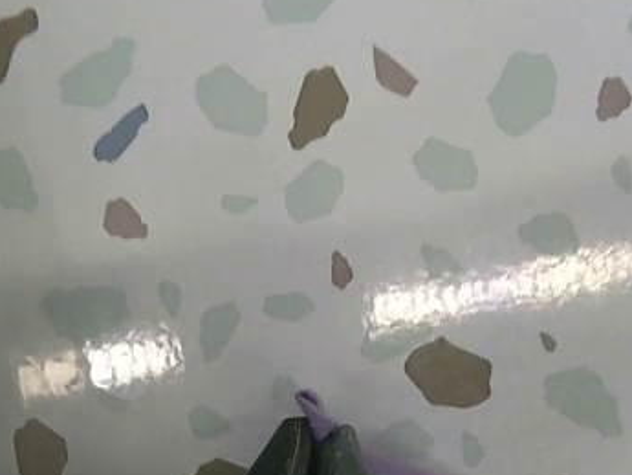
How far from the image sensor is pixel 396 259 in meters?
0.170

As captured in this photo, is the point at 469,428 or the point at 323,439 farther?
the point at 469,428

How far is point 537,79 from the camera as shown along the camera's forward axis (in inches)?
6.88

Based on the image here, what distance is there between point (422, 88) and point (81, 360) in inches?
4.03

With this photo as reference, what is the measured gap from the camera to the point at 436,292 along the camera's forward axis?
0.169 meters

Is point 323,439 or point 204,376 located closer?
point 323,439

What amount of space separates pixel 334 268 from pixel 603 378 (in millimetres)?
71

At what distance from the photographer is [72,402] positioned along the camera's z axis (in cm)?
16.5

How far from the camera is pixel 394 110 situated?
0.570 ft

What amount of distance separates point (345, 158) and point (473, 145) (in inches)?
1.22

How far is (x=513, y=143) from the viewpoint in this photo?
0.173m

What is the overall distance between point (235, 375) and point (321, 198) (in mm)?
46

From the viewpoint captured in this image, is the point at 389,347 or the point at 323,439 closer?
the point at 323,439

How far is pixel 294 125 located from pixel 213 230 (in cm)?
3.1

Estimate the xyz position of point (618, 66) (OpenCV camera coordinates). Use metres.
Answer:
(0.074, -0.042, 0.175)

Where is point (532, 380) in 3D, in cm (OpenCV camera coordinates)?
(5.2, 3.4, 16.7)

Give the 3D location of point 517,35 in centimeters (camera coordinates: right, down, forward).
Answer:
(4.9, -4.8, 17.6)

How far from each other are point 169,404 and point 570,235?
0.104 metres

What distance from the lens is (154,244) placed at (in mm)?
170

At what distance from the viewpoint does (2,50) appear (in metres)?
0.174

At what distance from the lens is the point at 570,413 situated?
16.6 cm
